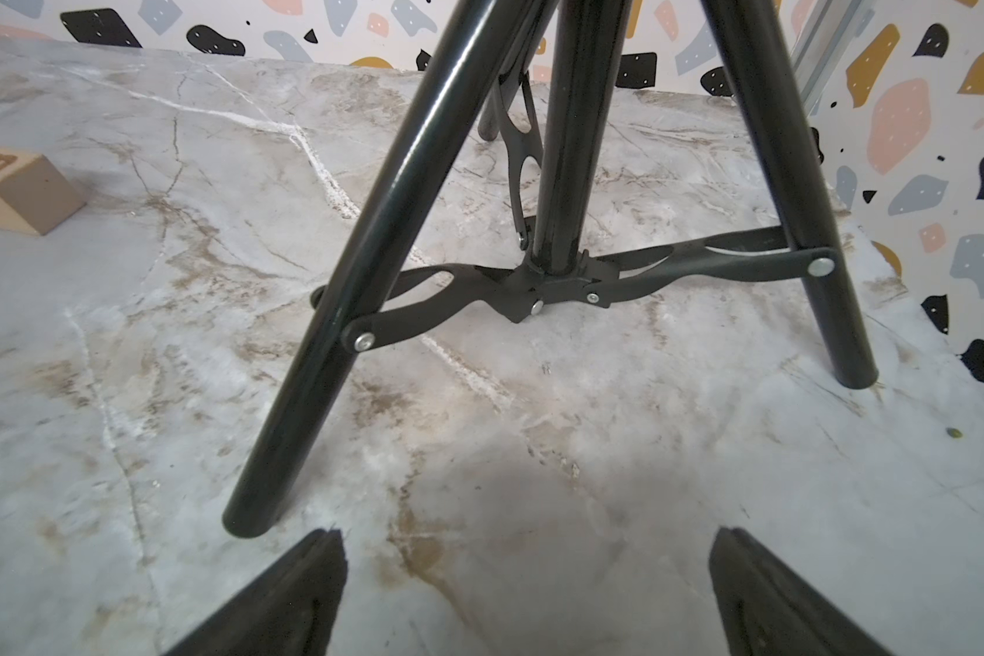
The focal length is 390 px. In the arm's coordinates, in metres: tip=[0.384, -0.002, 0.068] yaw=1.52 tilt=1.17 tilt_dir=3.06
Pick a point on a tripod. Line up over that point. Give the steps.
Tripod: pixel (505, 7)
Going straight down, the gripper lands at: (522, 589)
Error right in the image ≈ -0.013 m
Error up in the image ≈ 0.091 m
Image right, in the arm's axes = (cos(yaw), sin(yaw)) = (cos(1.52), sin(1.52)) = (0.051, 0.999)
Image up, in the arm's axes = (-sin(yaw), cos(yaw)) = (-0.999, 0.051)
Move = error right × image right + error up × image up = -0.013 × (0.051, 0.999) + 0.091 × (-0.999, 0.051) = (-0.092, -0.008) m
Target = tip + move = (0.384, -0.002) + (-0.092, -0.008) = (0.292, -0.010) m
Length of the move = √((-0.092)² + (-0.008)²) = 0.092 m
Already lined up (within 0.02 m)? 0.092 ≥ 0.02, so no
